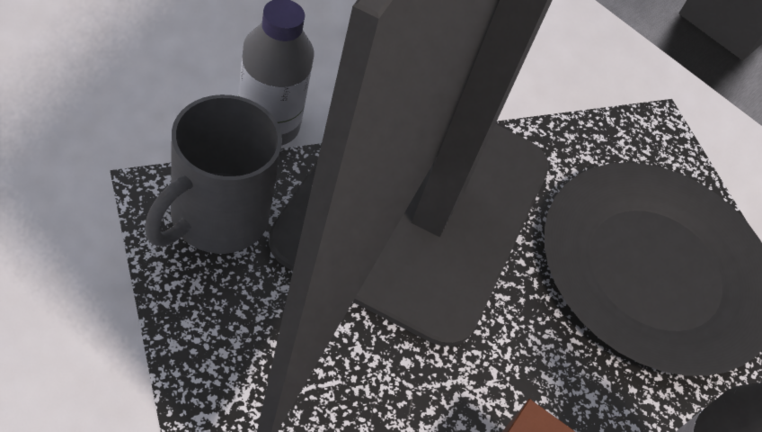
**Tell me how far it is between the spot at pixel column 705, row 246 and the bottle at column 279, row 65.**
~385mm

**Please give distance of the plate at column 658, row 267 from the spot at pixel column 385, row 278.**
~231mm

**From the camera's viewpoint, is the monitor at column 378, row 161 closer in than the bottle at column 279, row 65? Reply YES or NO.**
YES

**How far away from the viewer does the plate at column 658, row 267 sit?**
~737mm

